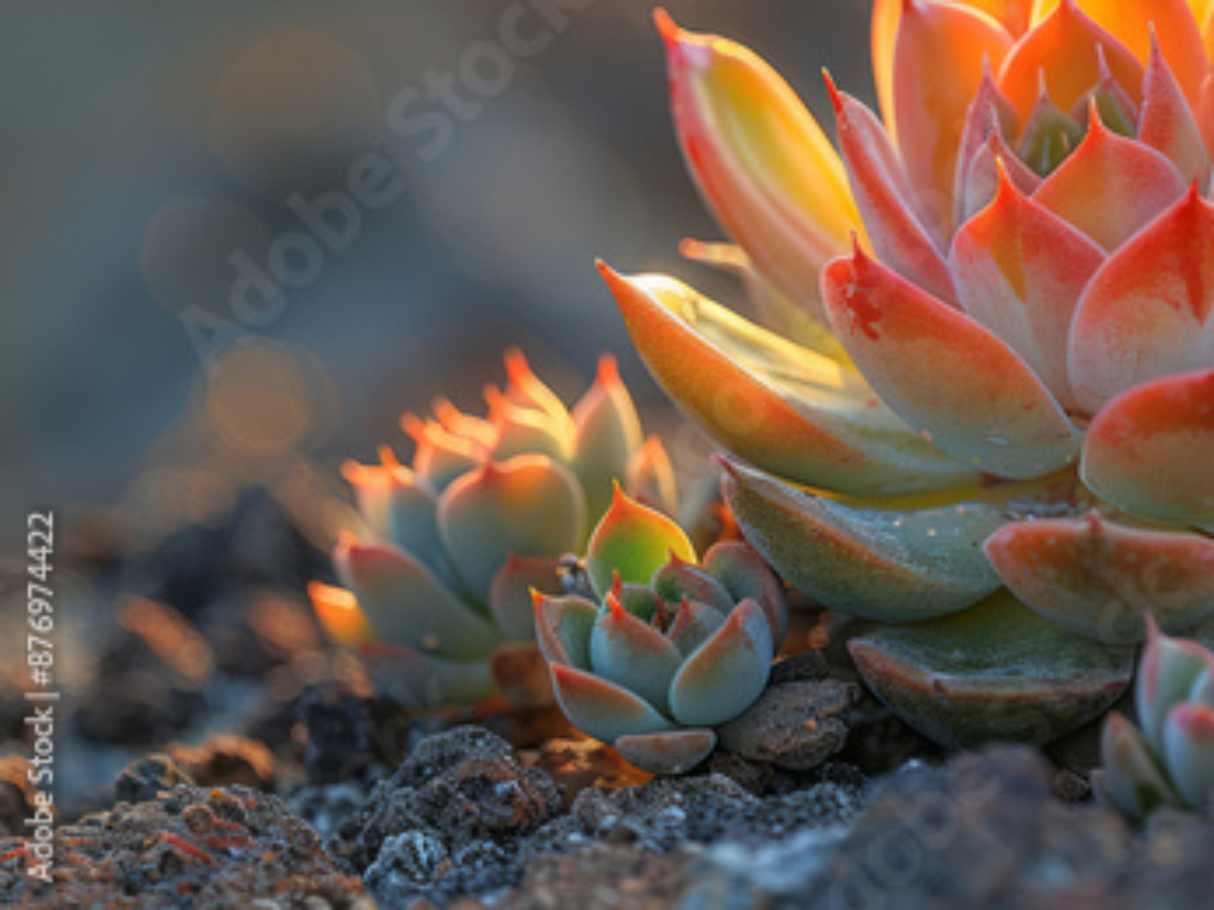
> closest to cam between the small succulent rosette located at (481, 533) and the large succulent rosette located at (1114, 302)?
The large succulent rosette.
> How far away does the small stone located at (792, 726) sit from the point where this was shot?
Around 25.7cm.
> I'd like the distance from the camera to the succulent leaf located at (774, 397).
Around 26.7cm.
